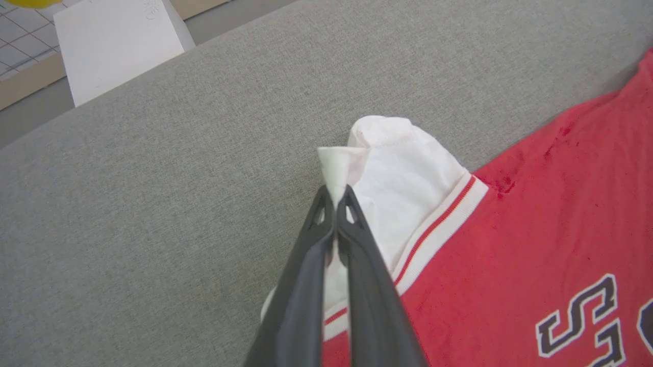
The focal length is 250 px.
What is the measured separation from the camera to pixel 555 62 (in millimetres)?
193

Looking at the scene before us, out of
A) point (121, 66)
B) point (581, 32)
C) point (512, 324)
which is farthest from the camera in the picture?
point (121, 66)

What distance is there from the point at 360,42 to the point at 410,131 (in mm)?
94

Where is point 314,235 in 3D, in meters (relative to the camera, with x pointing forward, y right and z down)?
(0.078, -0.004, 0.019)

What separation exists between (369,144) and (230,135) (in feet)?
0.329

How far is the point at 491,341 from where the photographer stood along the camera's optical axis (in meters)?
0.144

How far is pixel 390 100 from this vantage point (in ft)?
0.602

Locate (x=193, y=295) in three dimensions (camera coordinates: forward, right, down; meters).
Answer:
(0.152, -0.082, 0.075)

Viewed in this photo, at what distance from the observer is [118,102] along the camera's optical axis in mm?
196

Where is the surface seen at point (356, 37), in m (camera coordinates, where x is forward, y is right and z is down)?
(0.202, 0.026, -0.112)

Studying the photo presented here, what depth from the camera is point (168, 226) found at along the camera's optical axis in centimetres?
16.3

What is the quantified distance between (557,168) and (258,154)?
21.0 cm

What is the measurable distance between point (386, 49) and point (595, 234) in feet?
0.654

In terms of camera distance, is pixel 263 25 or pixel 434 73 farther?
pixel 263 25

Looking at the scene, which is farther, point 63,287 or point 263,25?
point 263,25

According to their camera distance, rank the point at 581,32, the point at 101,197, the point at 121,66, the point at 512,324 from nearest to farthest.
the point at 512,324 → the point at 101,197 → the point at 581,32 → the point at 121,66

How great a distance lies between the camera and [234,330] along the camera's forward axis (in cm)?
14.7

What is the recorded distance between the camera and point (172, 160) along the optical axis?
17.6 centimetres

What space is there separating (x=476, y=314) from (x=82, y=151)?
11.75 inches

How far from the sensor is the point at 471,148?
173 millimetres

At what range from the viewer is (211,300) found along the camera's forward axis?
151mm

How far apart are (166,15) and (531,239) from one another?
66.0 cm

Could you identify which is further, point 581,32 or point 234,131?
point 581,32
